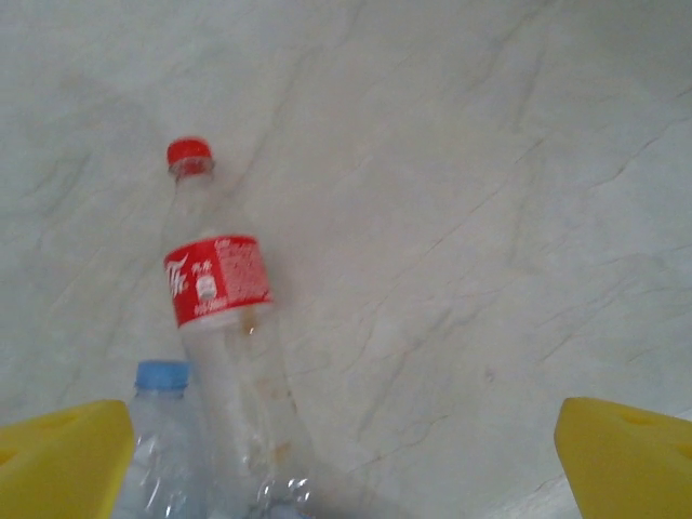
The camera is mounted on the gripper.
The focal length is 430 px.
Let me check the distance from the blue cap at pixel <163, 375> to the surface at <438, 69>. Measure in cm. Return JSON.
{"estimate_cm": 28.1}

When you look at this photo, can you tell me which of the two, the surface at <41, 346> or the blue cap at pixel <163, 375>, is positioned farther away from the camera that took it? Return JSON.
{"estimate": "surface at <41, 346>"}

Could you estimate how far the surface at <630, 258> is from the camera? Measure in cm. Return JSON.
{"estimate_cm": 26.5}

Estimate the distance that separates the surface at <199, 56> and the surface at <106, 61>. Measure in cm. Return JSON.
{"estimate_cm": 8.9}

